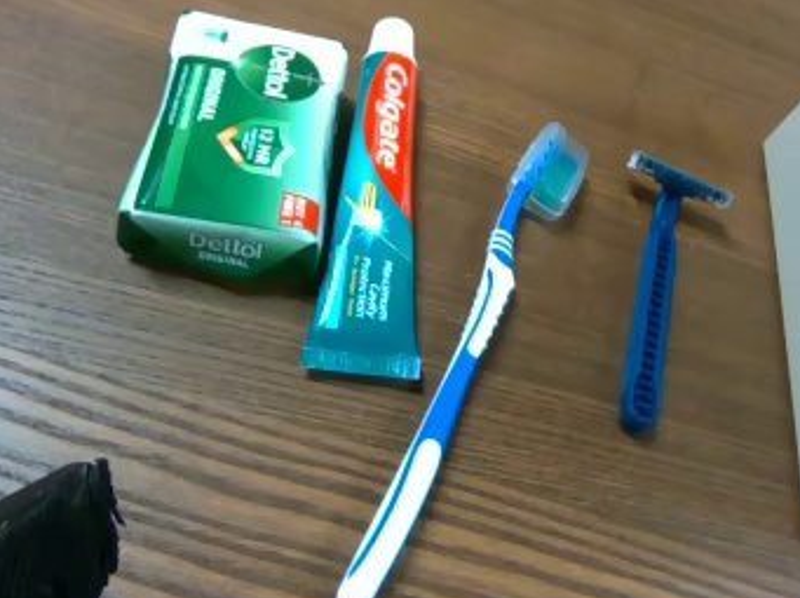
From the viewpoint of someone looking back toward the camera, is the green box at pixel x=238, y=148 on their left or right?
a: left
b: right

b: right

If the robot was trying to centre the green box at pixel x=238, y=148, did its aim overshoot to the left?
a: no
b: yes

a: no

